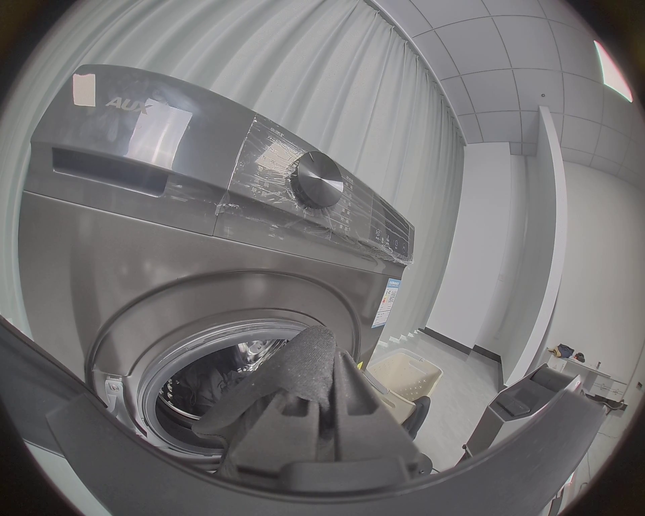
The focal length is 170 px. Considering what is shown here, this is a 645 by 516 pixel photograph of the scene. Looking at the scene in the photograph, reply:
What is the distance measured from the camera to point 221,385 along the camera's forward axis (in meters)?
0.356

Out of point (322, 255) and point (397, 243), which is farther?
point (397, 243)

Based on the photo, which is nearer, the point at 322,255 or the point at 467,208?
the point at 322,255

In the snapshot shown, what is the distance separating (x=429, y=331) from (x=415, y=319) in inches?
21.99

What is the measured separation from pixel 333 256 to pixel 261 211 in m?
0.108

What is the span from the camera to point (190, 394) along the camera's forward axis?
1.014 feet

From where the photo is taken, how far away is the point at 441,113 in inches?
54.08

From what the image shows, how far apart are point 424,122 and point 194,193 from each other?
1.871 m

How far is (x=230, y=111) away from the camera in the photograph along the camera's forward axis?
114mm

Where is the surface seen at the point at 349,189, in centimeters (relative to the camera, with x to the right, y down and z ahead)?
(3.5, -8.7, 21.8)

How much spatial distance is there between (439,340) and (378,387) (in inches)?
83.44

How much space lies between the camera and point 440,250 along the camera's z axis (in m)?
1.779

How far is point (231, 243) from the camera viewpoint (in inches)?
5.61

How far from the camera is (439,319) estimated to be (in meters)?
1.992

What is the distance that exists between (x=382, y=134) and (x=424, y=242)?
1.013 metres

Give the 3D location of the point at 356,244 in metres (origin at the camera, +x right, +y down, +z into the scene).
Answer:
(0.047, -0.017, 0.238)

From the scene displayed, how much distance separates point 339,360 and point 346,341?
0.852 feet

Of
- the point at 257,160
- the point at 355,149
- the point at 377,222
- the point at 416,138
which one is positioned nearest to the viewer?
the point at 257,160

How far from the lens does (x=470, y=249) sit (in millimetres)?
1836

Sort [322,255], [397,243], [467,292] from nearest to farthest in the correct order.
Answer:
[322,255], [397,243], [467,292]

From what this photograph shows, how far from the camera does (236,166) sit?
4.91 inches

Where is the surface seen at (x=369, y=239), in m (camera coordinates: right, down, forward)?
(0.067, -0.026, 0.248)

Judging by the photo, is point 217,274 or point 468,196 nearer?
point 217,274
